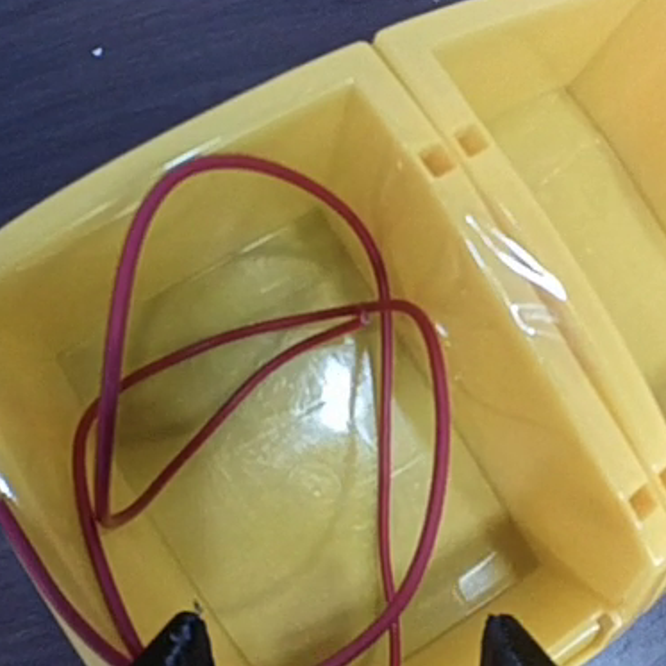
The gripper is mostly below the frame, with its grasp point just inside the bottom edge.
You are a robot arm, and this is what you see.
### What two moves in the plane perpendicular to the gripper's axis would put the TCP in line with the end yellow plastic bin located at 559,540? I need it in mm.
right: 62, down: 32

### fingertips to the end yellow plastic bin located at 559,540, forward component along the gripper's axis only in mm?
57

